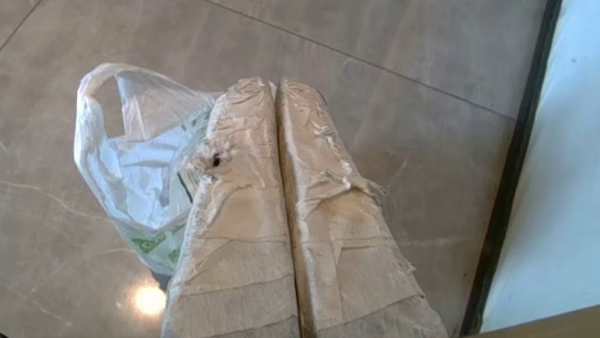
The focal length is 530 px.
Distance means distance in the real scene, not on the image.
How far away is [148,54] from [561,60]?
642mm

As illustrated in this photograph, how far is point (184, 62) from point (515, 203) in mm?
540

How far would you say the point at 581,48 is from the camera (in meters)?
0.781

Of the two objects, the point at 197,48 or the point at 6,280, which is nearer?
the point at 6,280

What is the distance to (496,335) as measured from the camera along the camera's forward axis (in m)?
0.630

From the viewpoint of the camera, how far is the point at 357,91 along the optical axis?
2.875 ft

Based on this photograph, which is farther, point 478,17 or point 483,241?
point 478,17

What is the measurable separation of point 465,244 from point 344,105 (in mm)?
270

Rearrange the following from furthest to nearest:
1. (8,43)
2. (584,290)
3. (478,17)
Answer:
1. (478,17)
2. (8,43)
3. (584,290)

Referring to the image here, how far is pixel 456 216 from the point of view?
815mm

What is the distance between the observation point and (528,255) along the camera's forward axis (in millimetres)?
682

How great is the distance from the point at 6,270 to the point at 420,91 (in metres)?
0.682

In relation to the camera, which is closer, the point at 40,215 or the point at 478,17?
the point at 40,215

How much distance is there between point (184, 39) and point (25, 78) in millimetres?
268

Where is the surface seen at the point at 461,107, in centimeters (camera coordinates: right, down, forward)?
(25.4, -10.2, 89.1)

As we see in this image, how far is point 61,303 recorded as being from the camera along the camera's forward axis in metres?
0.679

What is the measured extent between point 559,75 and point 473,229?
0.858ft

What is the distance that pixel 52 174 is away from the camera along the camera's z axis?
744 mm

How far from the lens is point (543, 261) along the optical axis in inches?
24.78

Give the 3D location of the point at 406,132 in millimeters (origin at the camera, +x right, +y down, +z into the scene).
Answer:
(162, -59, 858)

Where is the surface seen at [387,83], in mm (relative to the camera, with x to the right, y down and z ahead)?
(139, -142, 890)

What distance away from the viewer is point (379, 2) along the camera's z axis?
957 millimetres

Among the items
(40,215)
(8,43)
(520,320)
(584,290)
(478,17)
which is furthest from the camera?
(478,17)
